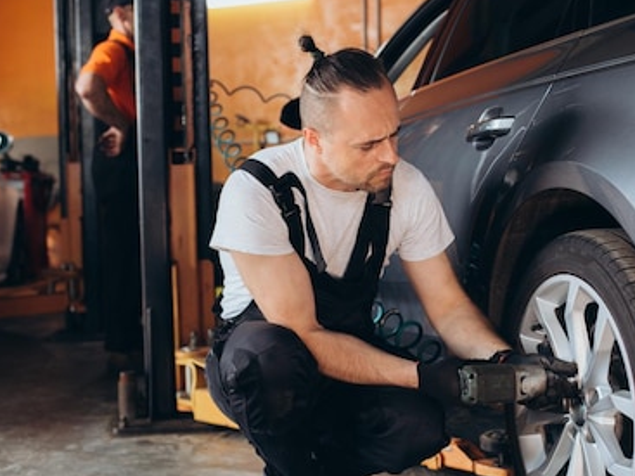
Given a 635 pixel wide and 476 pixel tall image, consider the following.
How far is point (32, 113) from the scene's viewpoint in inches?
425

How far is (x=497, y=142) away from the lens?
2253mm

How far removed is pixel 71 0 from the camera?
6594 mm

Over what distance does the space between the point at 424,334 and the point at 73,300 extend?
395 centimetres

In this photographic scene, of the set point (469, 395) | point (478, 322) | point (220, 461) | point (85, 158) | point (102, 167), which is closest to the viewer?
point (469, 395)

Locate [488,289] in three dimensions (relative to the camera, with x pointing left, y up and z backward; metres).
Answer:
(-0.42, -0.13, -2.33)

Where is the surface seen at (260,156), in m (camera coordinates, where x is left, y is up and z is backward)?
(0.13, 0.18, -2.17)

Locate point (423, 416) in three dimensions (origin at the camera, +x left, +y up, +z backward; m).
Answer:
(-0.23, -0.40, -2.10)

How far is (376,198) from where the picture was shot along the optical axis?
2.15m

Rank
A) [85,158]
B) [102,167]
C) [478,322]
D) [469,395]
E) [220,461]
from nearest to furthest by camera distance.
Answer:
[469,395]
[478,322]
[220,461]
[102,167]
[85,158]

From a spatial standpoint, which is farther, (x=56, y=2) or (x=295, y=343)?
(x=56, y=2)

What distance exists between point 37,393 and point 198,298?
113cm

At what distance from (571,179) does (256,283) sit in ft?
2.28

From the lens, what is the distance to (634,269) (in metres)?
1.72

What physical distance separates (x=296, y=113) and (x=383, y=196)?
0.30 meters

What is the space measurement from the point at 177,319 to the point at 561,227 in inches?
67.2

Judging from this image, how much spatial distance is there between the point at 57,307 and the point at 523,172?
17.2 ft

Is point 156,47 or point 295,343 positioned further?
point 156,47

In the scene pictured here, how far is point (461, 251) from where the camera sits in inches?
96.8

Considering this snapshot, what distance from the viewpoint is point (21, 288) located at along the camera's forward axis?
268 inches

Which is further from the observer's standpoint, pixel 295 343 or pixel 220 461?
pixel 220 461

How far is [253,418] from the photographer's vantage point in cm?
202

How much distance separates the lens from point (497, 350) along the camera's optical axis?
2.02 m
